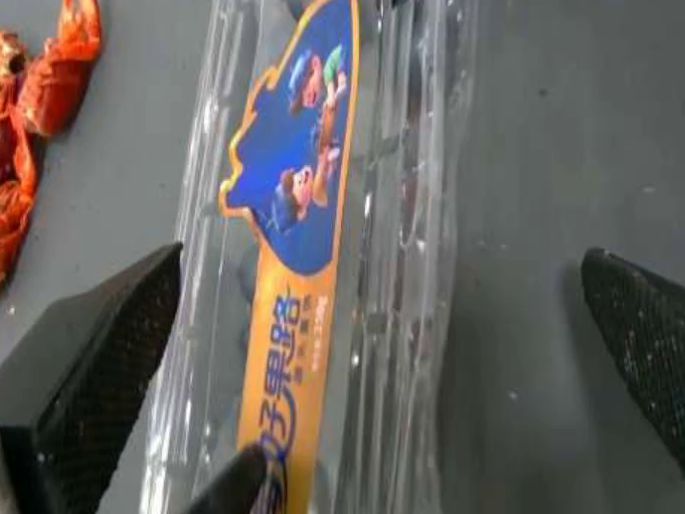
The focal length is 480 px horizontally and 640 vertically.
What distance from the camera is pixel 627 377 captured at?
104mm

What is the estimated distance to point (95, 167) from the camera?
10.54 inches

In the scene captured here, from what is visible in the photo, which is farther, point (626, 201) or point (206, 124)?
point (206, 124)

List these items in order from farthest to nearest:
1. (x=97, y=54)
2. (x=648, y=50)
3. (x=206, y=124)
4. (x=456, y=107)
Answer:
(x=97, y=54)
(x=206, y=124)
(x=456, y=107)
(x=648, y=50)

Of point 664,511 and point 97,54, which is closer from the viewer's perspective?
point 664,511

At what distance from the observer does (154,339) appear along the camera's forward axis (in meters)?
0.105

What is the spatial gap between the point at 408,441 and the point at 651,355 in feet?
0.228

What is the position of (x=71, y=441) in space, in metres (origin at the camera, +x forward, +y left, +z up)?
(0.073, 0.041, -0.021)

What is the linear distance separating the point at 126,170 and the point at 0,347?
11.1 cm

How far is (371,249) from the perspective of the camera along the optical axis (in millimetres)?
161

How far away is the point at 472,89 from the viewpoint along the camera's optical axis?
0.162m

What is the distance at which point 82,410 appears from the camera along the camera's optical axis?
0.250 feet

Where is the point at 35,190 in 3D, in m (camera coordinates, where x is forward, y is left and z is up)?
(0.295, 0.190, 0.031)

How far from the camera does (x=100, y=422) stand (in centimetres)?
8.2

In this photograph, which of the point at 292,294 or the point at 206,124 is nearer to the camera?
the point at 292,294

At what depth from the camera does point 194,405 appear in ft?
0.620

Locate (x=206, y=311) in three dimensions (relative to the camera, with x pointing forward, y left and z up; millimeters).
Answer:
(196, 55, -17)

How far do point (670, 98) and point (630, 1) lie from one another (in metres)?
0.028

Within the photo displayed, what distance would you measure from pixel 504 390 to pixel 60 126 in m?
0.277

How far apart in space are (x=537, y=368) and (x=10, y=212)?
0.970 ft

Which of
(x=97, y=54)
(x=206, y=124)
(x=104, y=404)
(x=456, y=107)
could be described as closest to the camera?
(x=104, y=404)

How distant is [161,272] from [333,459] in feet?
0.219

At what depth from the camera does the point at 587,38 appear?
147mm
